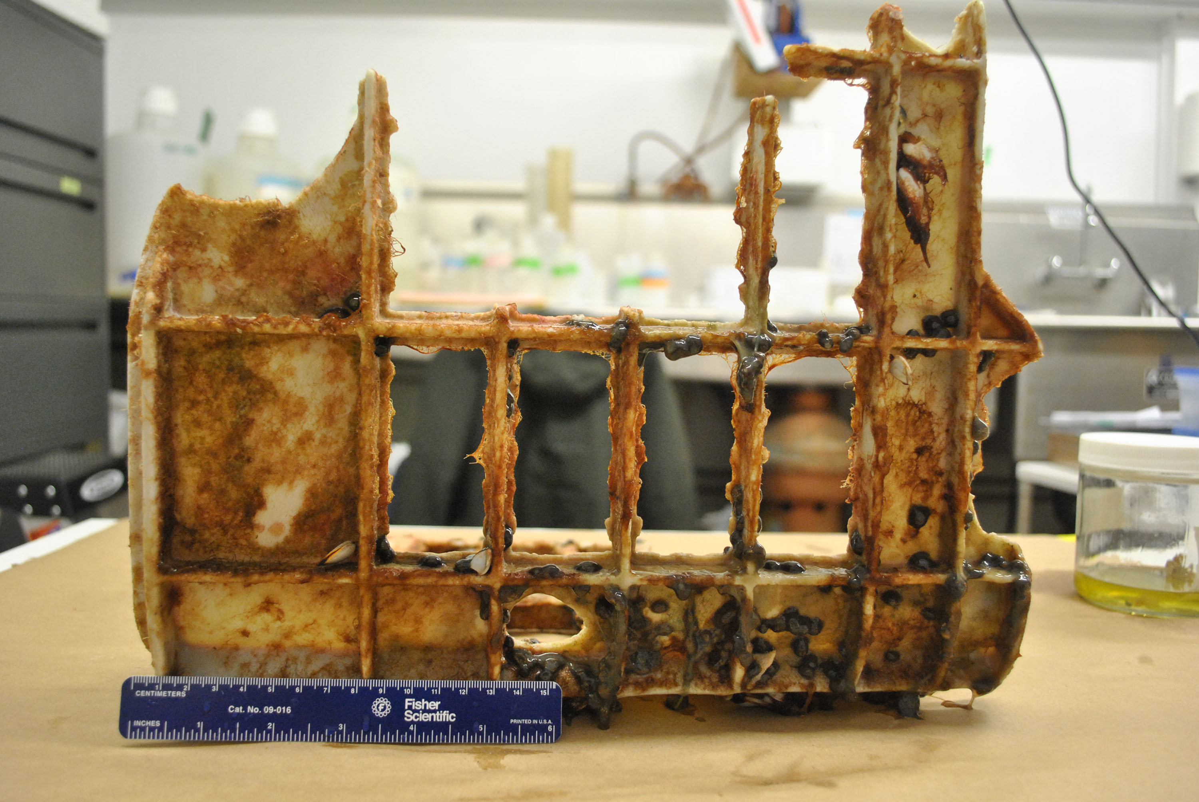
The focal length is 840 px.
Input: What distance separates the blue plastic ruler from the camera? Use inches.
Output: 12.2 in
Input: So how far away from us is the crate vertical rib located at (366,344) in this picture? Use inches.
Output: 12.7 in
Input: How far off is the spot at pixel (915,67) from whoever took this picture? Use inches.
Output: 13.1 in
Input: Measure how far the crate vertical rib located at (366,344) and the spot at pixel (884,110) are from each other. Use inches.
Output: 8.8 in
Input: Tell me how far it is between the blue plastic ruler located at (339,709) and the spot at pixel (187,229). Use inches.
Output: 7.5 in
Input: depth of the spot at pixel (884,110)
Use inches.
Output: 13.1 in
